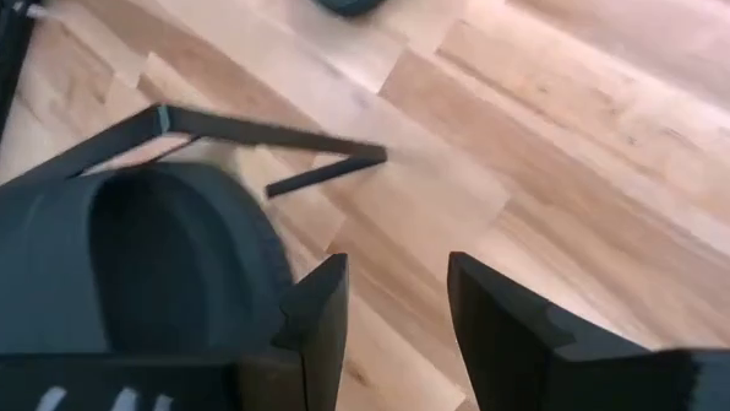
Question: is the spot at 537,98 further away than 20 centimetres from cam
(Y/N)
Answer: Y

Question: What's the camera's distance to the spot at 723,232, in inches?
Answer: Approximately 8.2 inches.

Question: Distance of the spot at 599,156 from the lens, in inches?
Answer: The depth is 9.1 inches.

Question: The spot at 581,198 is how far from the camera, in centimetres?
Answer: The camera is 23.6 centimetres from the spot at 581,198.

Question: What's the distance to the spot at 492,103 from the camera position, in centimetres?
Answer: Looks like 25.4 centimetres.

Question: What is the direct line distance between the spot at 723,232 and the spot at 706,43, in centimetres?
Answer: ~10.0 centimetres

